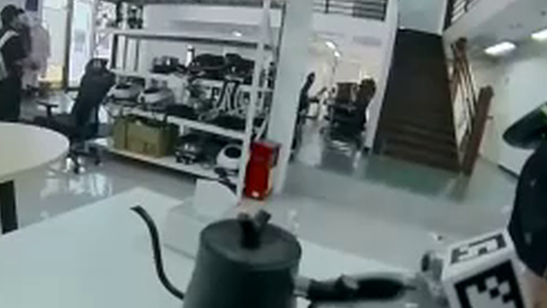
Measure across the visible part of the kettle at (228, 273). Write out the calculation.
Actual size ≈ 9.8 cm
Edges: (192, 270), (296, 281)
Apparent size = √((296 - 192)² + (281 - 270)²) = 105 px
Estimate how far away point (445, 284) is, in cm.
23.0
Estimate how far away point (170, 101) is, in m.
3.37
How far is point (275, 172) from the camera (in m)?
3.26
